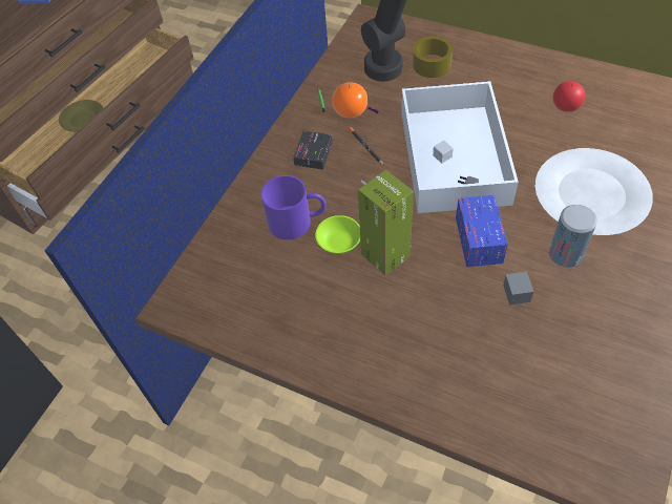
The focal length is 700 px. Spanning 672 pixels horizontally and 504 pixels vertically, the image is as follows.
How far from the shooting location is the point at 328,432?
1.893m

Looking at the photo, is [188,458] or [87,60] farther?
[87,60]

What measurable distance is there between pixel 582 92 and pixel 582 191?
0.252 meters

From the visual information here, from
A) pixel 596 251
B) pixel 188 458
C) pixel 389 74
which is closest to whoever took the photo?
pixel 596 251

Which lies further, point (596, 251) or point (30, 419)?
point (30, 419)

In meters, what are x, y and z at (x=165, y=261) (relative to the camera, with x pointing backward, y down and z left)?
(-1.627, 0.023, 0.394)

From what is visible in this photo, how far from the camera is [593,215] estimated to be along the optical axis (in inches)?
51.15

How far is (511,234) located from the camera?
4.707ft

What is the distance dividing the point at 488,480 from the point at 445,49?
3.565 feet

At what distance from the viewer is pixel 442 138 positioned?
1596 millimetres

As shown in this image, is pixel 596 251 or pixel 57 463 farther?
pixel 57 463

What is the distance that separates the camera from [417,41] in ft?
5.660

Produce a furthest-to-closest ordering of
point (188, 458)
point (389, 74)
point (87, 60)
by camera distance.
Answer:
point (87, 60), point (188, 458), point (389, 74)

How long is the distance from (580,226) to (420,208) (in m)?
0.328

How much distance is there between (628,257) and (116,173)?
3.327ft

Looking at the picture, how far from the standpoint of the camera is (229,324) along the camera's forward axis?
1352mm

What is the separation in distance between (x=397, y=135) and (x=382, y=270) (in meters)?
0.379

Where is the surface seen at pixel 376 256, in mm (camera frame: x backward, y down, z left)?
(-1373, 9, -79)

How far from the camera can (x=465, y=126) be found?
161.3 cm

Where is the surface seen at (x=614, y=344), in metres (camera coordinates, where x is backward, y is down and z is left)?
(-1.281, 0.169, -0.507)

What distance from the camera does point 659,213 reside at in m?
1.443

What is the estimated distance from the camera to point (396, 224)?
1.286 m

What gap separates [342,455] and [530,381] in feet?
2.469
